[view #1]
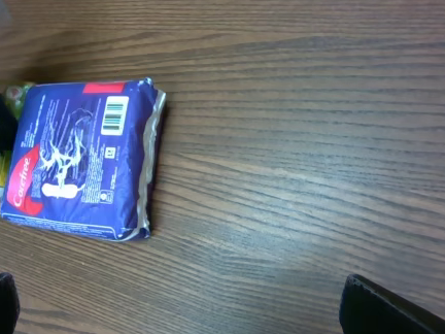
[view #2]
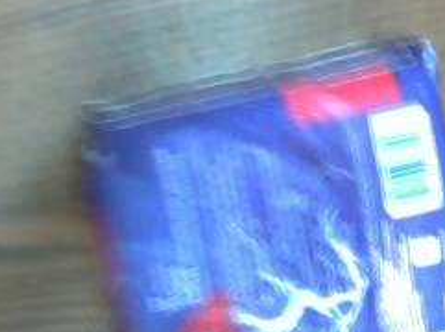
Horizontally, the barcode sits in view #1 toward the left.
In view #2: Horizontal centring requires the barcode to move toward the left.
